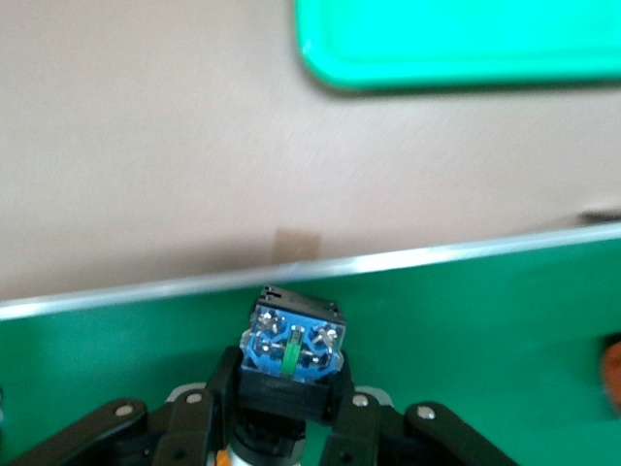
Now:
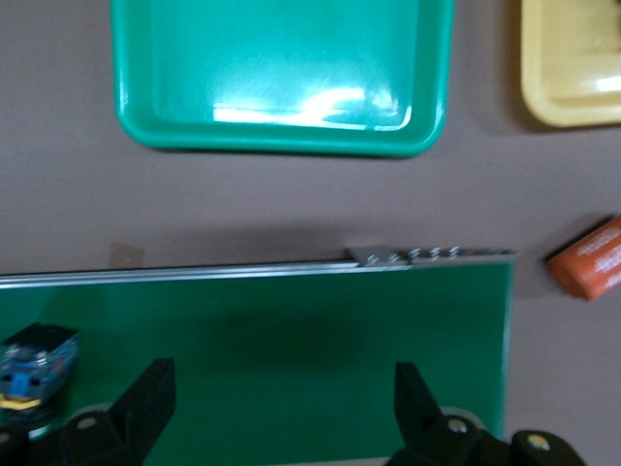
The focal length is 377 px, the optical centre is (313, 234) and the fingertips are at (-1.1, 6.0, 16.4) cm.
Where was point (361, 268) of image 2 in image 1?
out of view
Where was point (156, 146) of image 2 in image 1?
[345, 88]
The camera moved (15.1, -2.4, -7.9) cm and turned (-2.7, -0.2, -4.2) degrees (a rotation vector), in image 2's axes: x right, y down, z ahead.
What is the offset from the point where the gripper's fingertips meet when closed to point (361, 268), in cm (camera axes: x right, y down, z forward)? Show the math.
Same point in image 1: out of view, so can't triangulate
Depth: about 26.3 cm
Right of the camera = (x - centre x) * depth / focal length = (361 - 313) * 26.3 / 377 = 3.3 cm
Down from the camera = (y - centre y) * depth / focal length = (268 - 234) * 26.3 / 377 = 2.4 cm
From the fingertips = (right, down, depth) - fingertips = (3.3, 2.4, 26.3) - (-1.1, 6.0, 16.4) = (4.4, -3.6, 9.9) cm
Between the fingers? no
